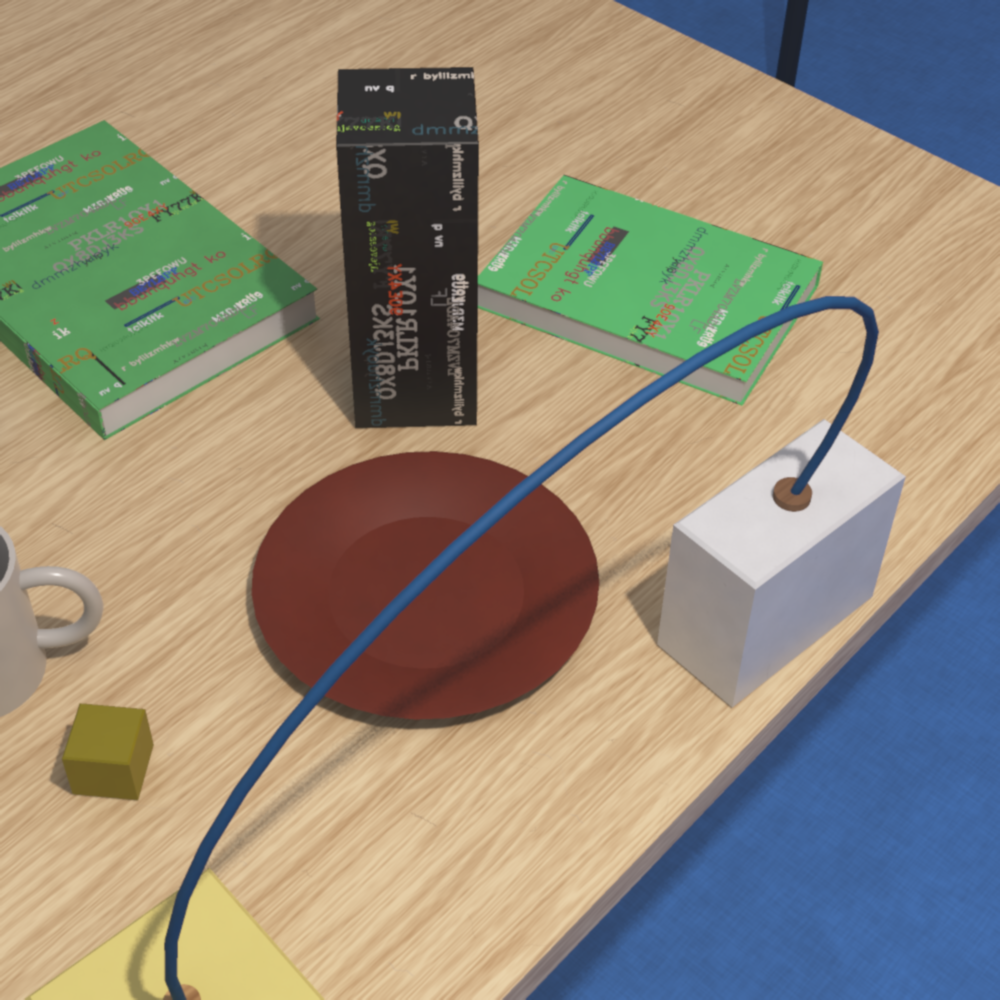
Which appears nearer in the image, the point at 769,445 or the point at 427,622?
the point at 427,622

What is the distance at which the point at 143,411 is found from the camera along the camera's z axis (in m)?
1.04

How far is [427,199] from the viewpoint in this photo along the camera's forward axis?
2.983ft

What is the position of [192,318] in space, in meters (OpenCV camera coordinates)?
(-0.190, -0.112, 1.060)

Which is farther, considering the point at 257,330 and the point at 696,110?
the point at 696,110

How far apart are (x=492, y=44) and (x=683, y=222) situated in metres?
0.27

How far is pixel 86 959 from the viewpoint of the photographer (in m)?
0.74

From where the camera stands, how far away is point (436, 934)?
810 millimetres

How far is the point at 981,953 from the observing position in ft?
5.10

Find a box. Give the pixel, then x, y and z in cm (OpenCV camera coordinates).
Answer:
(410, 243), at (-4.9, -13.9, 93.1)

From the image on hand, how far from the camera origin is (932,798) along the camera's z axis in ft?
5.46

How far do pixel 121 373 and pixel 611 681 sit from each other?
35.3 centimetres

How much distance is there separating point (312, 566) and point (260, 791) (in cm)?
14.2

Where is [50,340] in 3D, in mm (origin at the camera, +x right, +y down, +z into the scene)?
(-274, -97, 1045)

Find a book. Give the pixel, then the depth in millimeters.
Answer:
[646,285], 1095 millimeters

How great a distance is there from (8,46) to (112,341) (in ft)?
1.26

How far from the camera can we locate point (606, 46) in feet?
4.31

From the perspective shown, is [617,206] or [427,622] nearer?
[427,622]

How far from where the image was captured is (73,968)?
0.74m
